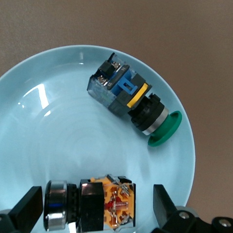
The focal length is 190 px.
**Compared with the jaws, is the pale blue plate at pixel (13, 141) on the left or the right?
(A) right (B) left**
B

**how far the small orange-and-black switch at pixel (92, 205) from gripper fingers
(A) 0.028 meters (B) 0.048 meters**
A

